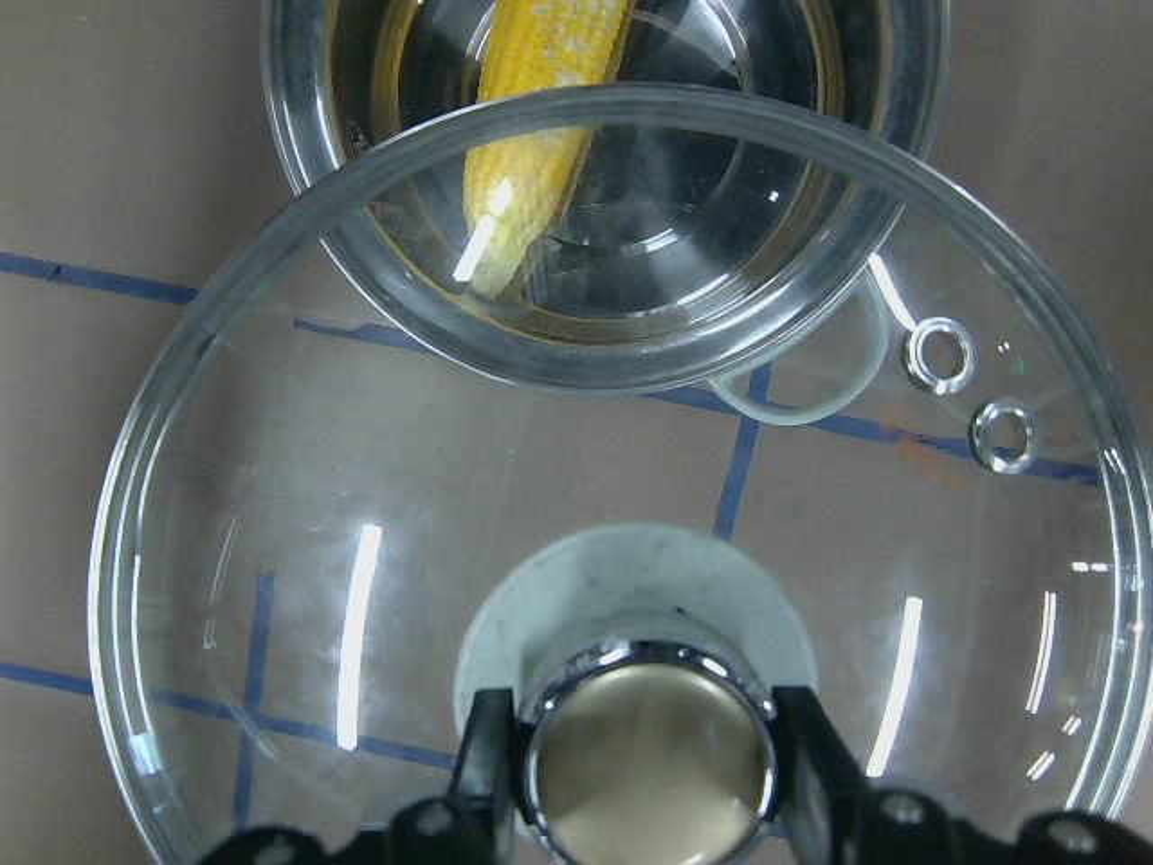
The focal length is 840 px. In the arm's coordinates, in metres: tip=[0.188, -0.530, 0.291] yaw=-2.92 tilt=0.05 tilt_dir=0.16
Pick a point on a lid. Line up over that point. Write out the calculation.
Lid: at (326, 494)
Where the gripper would land: (641, 734)
Gap right in the image ≈ -0.165 m
Gap up in the image ≈ -0.004 m
Image right, in the arm's axes = (cos(yaw), sin(yaw)) = (cos(-2.92), sin(-2.92)) = (-0.976, -0.220)
Image up, in the arm's axes = (-sin(yaw), cos(yaw)) = (0.220, -0.976)
Move = gap right × image right + gap up × image up = -0.165 × (-0.976, -0.220) + (-0.004) × (0.220, -0.976) = (0.160, 0.040) m
Target = tip + move = (0.188, -0.530) + (0.160, 0.040) = (0.348, -0.490) m
Length of the move = √(0.160² + 0.040²) = 0.165 m
Lined up already (within 0.02 m)? 0.165 ≥ 0.02, so no
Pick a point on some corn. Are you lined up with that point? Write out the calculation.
Corn: at (546, 44)
Where the gripper would land: (641, 734)
Gap right in the image ≈ -0.030 m
Gap up in the image ≈ 0.190 m
Image right, in the arm's axes = (cos(yaw), sin(yaw)) = (cos(-2.92), sin(-2.92)) = (-0.976, -0.220)
Image up, in the arm's axes = (-sin(yaw), cos(yaw)) = (0.220, -0.976)
Move = gap right × image right + gap up × image up = -0.030 × (-0.976, -0.220) + 0.190 × (0.220, -0.976) = (0.071, -0.179) m
Target = tip + move = (0.188, -0.530) + (0.071, -0.179) = (0.259, -0.709) m
Length of the move = √(0.071² + (-0.179)²) = 0.193 m
Lined up (within 0.02 m)? 0.193 ≥ 0.02, so no
